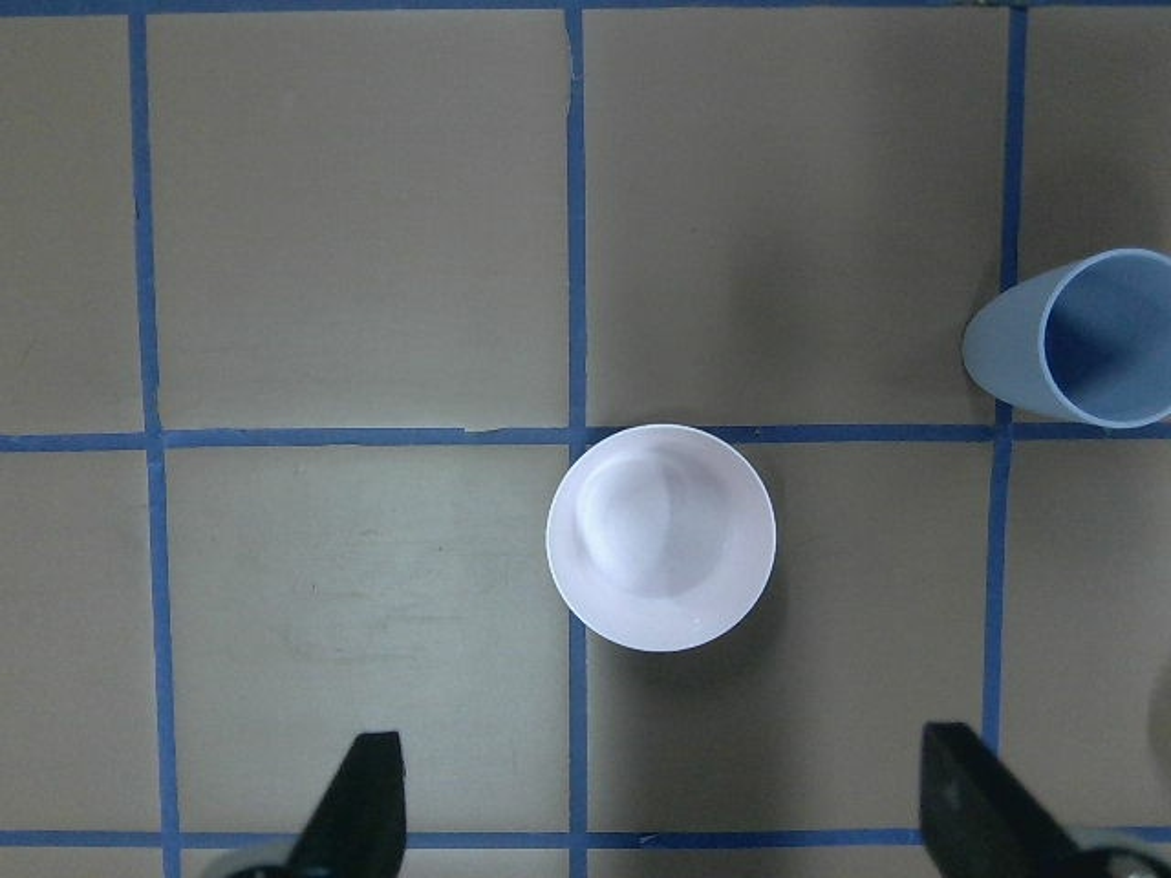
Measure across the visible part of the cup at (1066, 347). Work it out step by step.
True span: about 6.7 cm
Opposite edges: (1066, 266), (1066, 417)
Span in pixels = 417 - 266 = 151 px
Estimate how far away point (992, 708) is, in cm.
49.4
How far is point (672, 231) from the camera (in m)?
0.474
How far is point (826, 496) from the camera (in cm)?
48.4
